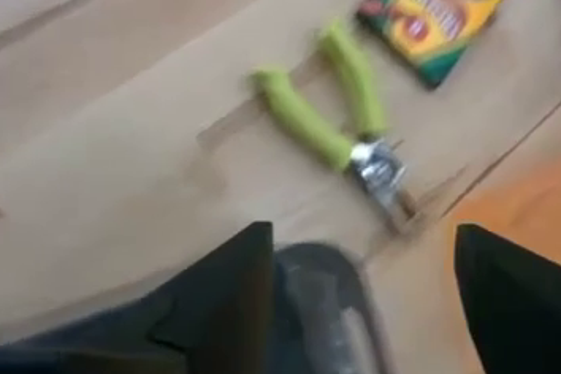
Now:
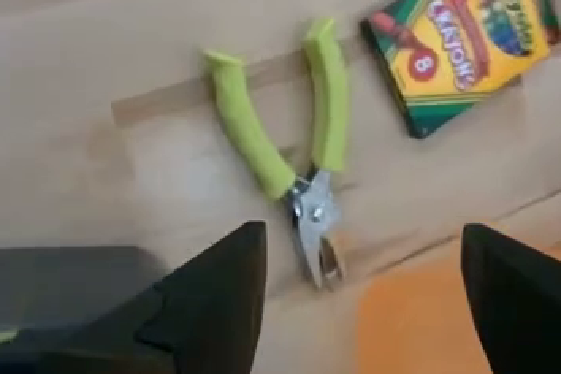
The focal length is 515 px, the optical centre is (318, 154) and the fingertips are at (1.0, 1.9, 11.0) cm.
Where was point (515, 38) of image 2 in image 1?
out of view
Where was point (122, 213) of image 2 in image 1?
[227, 219]
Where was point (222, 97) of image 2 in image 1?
[280, 101]
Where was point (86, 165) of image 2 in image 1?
[191, 190]
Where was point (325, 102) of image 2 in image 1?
[354, 82]
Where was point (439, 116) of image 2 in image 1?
[444, 65]
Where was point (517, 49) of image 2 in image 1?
out of view
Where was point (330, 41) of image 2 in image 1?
[340, 33]
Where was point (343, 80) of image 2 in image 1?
[361, 59]
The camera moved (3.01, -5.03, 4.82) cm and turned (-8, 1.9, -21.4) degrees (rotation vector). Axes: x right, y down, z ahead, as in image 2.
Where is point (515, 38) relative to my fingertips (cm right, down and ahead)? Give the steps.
Same point in image 1: out of view, so can't triangulate
Depth by eye ≈ 28.1 cm
Right of the camera ≈ 10.9 cm
Down from the camera ≈ -6.3 cm
Offset = (right, down, depth) - fingertips = (10.9, -6.3, 28.1) - (1.0, 1.9, 11.0) = (9.9, -8.2, 17.1) cm
Between the fingers? no
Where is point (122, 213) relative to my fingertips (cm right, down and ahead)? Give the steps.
Same point in image 1: (227, 219)
Lens distortion: small
With the camera's turn undone = (227, 219) rotated by (8, -1.9, 21.4) degrees = (206, 108)
Shift in y = 108 - 213 = -105 px
Pixels from centre = 108 - 154 = -46 px
Depth = (focal length × move down - pixels from centre × move ahead) / shift = (515 × (-5.03) - (-46) × 4.82) / (-105) = (-2590.45 - (-221.72)) / (-105) = -2368.73 / (-105) = 22.6 cm
Right of the camera = (x - centre x) × depth / focal length = (122 - 318) × 22.6 / 515 = -8.6 cm
Down from the camera = (y - centre y) × depth / focal length = (213 - 154) × 22.6 / 515 = 2.6 cm
Offset = (right, down, depth) - fingertips = (-8.6, 2.6, 22.6) - (1.0, 1.9, 11.0) = (-9.6, 0.7, 11.6) cm
Between the fingers? no
